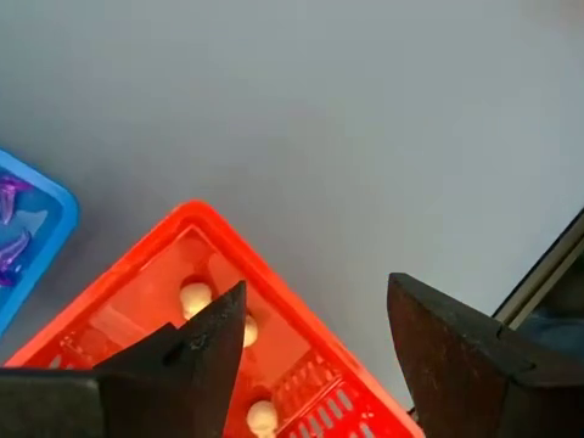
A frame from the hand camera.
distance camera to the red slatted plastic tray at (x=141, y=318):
19.2 centimeters
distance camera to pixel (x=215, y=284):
19.8 centimeters
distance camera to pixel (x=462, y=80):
22.0 centimeters
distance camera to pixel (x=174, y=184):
18.9 centimeters
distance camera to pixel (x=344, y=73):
20.0 centimeters
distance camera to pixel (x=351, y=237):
22.1 centimeters
